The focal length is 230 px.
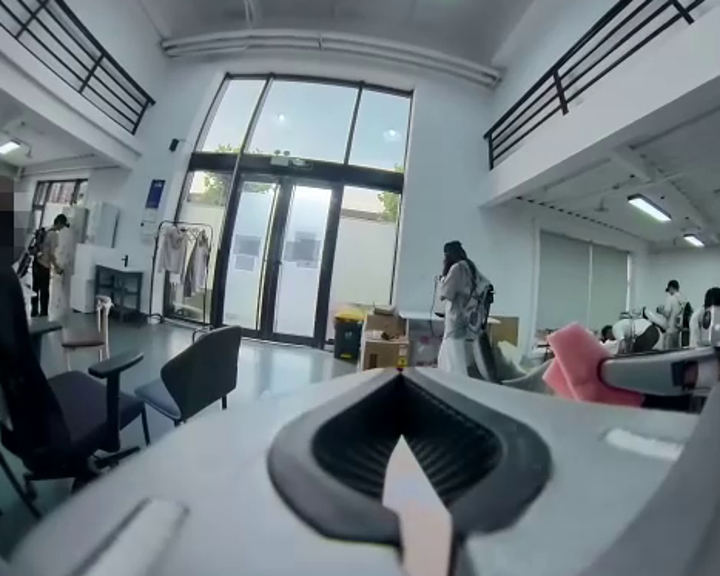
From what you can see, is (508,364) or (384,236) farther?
(384,236)

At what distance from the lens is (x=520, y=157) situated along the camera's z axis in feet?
6.566

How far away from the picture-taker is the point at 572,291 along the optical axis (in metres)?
3.167

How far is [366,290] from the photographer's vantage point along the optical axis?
3.260 metres

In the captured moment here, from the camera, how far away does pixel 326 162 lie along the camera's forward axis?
309.8 centimetres

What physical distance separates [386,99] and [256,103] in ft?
7.079

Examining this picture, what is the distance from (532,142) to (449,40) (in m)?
2.785

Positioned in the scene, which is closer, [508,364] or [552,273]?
[508,364]

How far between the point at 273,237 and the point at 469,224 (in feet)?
9.086

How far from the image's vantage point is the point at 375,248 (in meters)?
3.241

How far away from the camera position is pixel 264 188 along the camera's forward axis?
3130 mm

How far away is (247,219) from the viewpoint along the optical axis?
314.2cm

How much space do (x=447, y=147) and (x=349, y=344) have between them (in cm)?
313.8

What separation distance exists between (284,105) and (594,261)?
631.3 centimetres

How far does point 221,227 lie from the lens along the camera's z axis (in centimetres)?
310.6

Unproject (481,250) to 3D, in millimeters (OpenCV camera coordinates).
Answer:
(1728, -514, 3005)

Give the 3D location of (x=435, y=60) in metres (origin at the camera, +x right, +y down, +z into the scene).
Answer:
(1.062, -3.525, 2.495)

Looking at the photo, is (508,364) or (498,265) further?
(498,265)

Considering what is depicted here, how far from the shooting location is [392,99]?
311.1cm

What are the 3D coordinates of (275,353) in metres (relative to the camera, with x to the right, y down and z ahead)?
(-1.058, 0.823, 2.890)

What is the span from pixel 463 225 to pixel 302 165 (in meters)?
2.473
